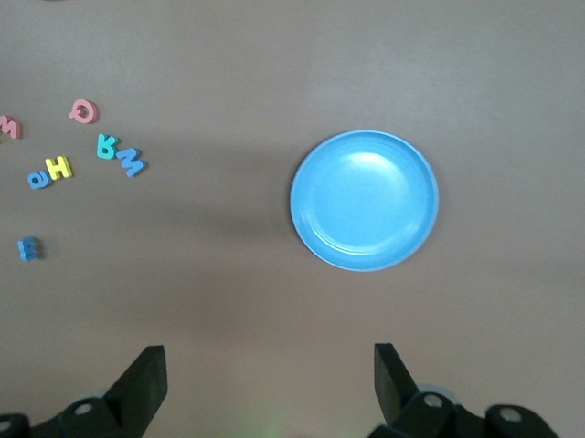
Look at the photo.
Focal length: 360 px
Operator: What's the z-distance of the blue plate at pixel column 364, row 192 from the camera?
a) 0.875 m
b) 0.281 m
c) 0.496 m
d) 1.544 m
Robot: c) 0.496 m
Operator: Move the jaws to point at the blue plate: how far each way?
a) right: 0.111 m; down: 0.060 m
b) left: 0.111 m; down: 0.060 m
c) right: 0.111 m; up: 0.060 m
d) left: 0.111 m; up: 0.060 m
Robot: c) right: 0.111 m; up: 0.060 m
